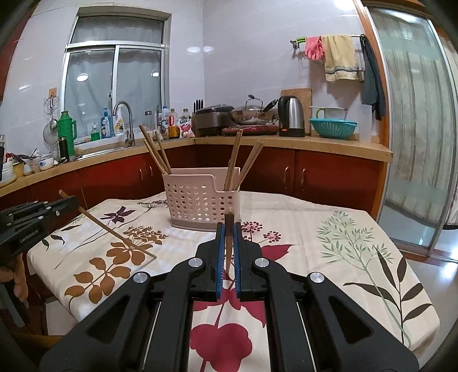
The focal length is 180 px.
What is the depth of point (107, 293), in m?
0.217
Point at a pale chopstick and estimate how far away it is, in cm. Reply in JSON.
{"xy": [256, 149], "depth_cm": 32.0}
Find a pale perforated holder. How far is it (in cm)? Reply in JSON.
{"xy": [197, 200], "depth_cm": 41.2}
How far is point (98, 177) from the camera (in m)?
0.760
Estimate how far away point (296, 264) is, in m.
0.297
